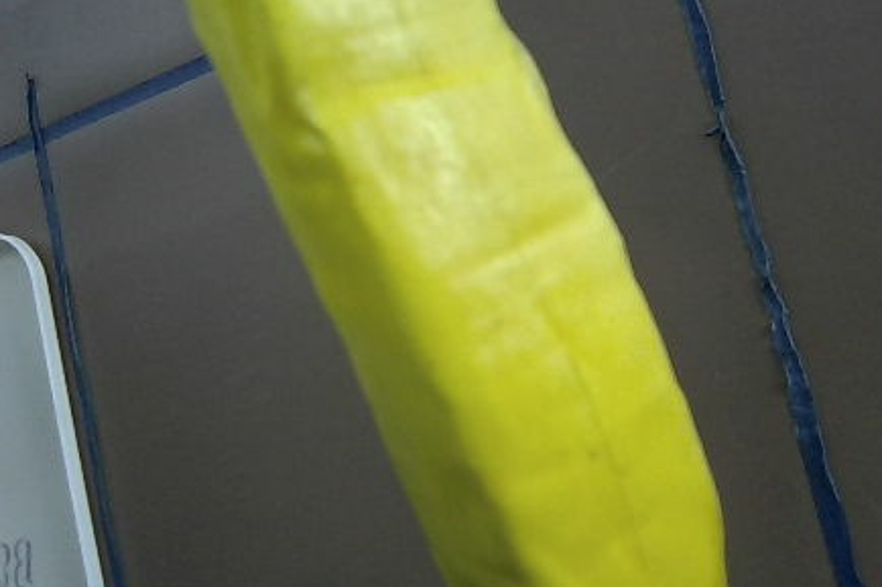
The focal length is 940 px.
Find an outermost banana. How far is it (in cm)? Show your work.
Position in the image: (456, 236)
Edges: (303, 256), (564, 138)
Apparent size = √((564 − 303)² + (256 − 138)²) = 286 px
Actual size ≈ 4.3 cm
Distance from the camera = focal length × actual size / apparent size = 940 × 4.3 / 286 = 14.1 cm
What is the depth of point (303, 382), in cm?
47.4
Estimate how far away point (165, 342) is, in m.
0.518
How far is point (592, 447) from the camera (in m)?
0.130
